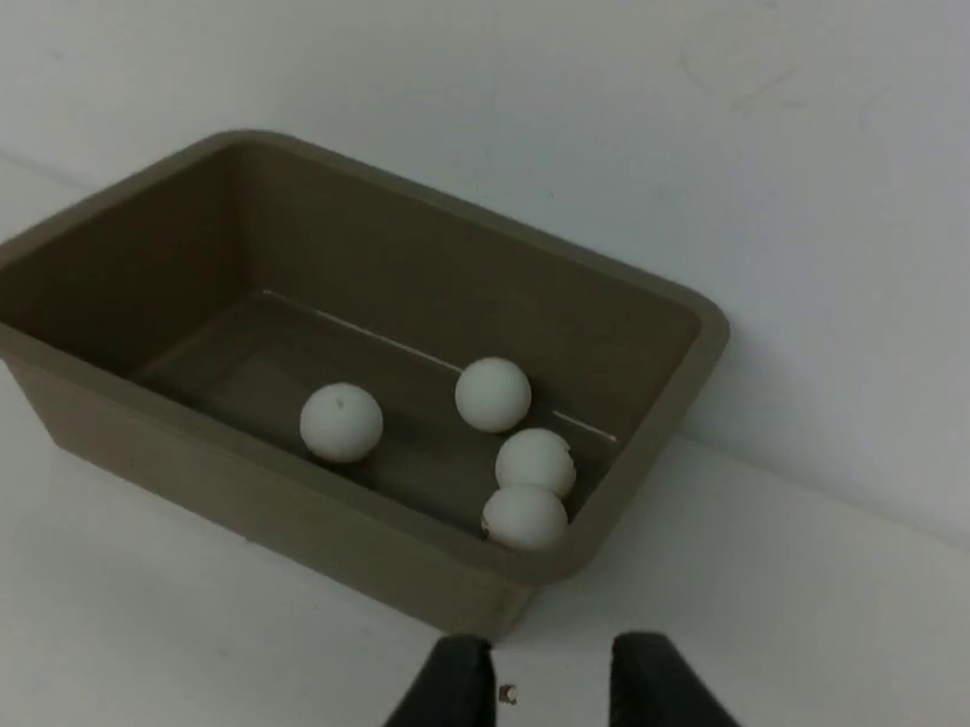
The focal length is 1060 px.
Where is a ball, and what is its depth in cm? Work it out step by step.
Location: (340, 413)
Edge pixels: (299, 423), (382, 423)
Apparent span = 382 - 299 = 83 px
Physical span: about 4.0 cm
Depth = focal length * physical span / apparent span = 1060 * 4.0 / 83 = 51.1 cm
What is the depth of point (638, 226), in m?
0.542
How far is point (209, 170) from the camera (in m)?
0.571
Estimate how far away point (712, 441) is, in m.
0.602
